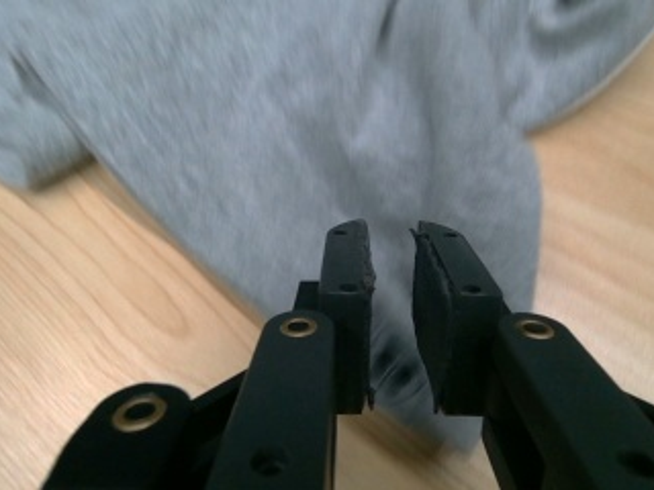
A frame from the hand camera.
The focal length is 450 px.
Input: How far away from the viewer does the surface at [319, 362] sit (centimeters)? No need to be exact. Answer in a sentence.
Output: I'd estimate 7 cm.
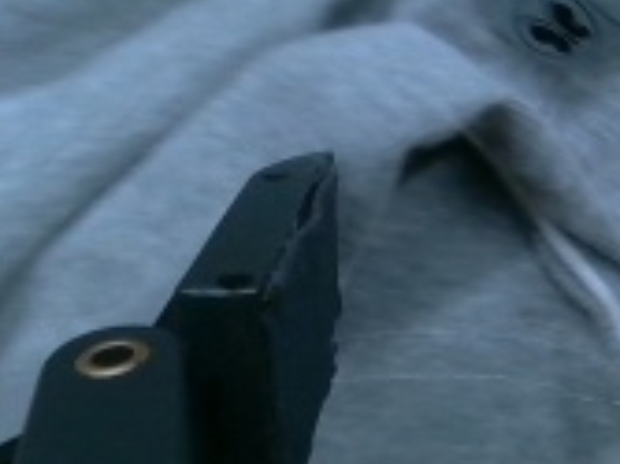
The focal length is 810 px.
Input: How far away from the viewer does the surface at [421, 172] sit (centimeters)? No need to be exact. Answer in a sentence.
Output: I'd estimate 16 cm.
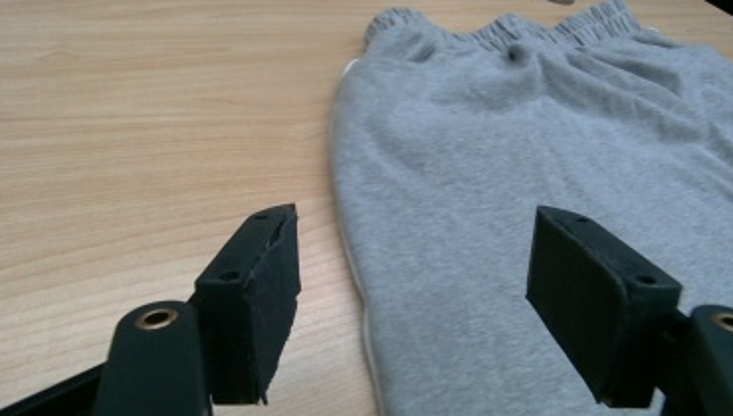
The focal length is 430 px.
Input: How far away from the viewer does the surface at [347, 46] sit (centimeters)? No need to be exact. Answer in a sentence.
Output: I'd estimate 34 cm.
